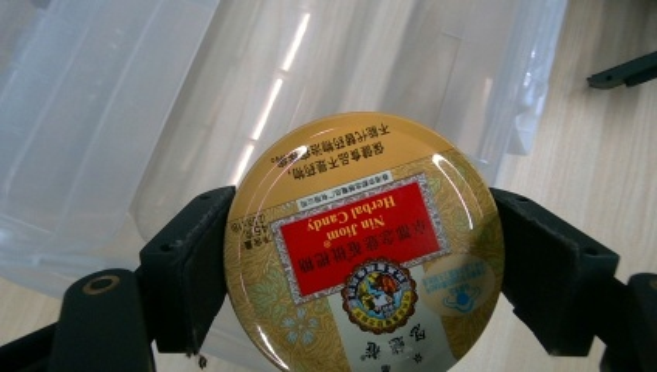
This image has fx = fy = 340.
What's the physical length of the red label at (380, 227), in centimetres? -> 3.4 cm.
